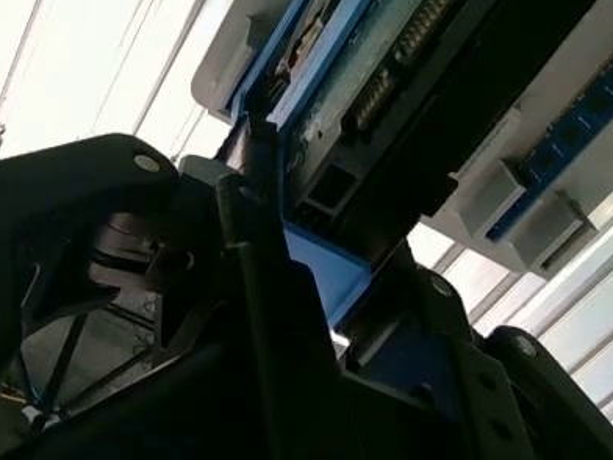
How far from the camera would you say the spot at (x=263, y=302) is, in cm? approximately 8.6cm
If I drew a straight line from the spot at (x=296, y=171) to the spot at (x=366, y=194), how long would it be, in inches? approximately 0.8in
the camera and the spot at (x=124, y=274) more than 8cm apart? yes
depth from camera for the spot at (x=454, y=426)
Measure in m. approximately 0.088m
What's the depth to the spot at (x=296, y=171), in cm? approximately 13.5cm
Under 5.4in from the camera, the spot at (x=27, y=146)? no
